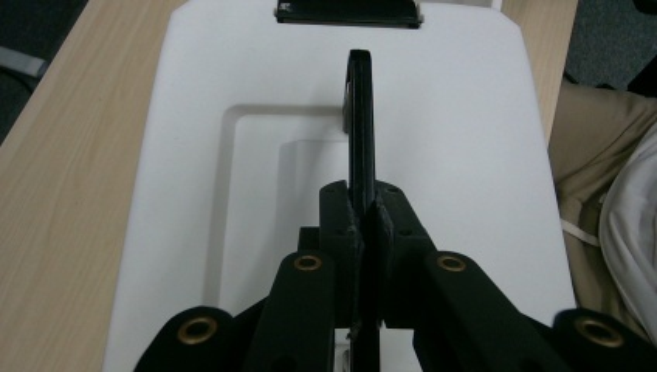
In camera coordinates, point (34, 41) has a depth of 124.1 centimetres.
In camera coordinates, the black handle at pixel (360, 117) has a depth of 11.8 centimetres.
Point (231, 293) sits 17.2 centimetres from the camera.
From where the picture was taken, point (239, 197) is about 18.5 centimetres away.
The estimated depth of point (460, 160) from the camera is 18.6 centimetres.
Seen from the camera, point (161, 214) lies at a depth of 17.2 centimetres.
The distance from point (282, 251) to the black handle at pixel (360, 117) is 9.2 centimetres.
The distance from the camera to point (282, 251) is 17.9 centimetres.
